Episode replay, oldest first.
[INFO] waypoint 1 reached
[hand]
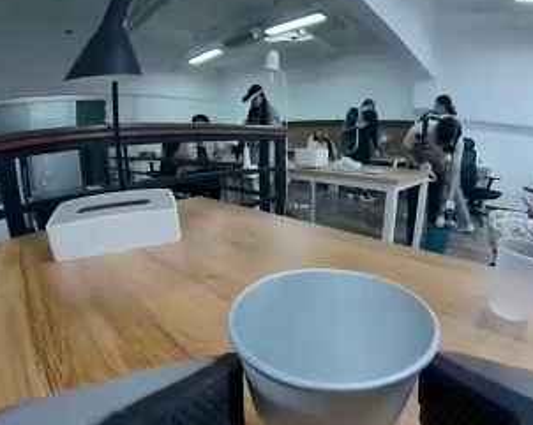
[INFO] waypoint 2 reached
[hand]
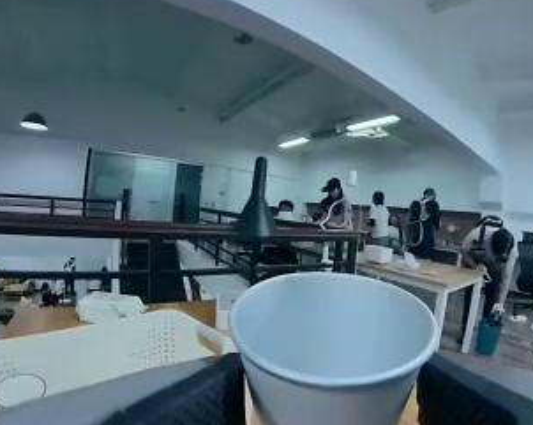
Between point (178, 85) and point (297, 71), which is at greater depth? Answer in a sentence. Of point (178, 85) and point (297, 71), the more distant from the viewpoint is point (178, 85).
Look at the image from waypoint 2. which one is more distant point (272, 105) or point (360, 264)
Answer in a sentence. In terms of distance to the camera, between point (272, 105) and point (360, 264) the larger belongs to point (272, 105).
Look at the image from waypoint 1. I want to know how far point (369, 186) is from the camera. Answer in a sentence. Point (369, 186) sits 4.6 ft from the camera.
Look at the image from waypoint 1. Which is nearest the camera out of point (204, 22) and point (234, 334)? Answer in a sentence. When point (204, 22) and point (234, 334) are compared by distance to the camera, the closer is point (234, 334).
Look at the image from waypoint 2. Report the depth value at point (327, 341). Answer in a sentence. From where the picture was taken, point (327, 341) is about 0.3 ft away.
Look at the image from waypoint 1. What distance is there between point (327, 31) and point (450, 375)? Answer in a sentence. The direct distance between point (327, 31) and point (450, 375) works out to 17.6 ft.
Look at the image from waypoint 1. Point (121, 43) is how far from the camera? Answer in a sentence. Point (121, 43) lies at roughly 1.4 ft from the camera.
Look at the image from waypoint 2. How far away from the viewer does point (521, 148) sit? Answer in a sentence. The camera is separated from point (521, 148) by 9.7 ft.
